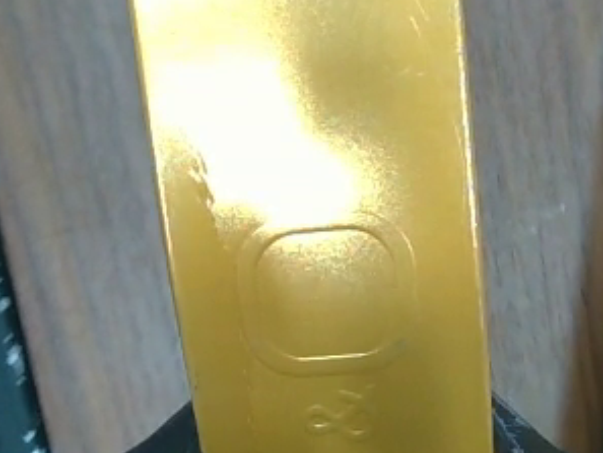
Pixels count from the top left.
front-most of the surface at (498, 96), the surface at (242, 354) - the surface at (242, 354)
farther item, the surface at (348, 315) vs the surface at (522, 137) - the surface at (522, 137)
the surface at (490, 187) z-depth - 18.4cm
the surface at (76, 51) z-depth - 18.8cm
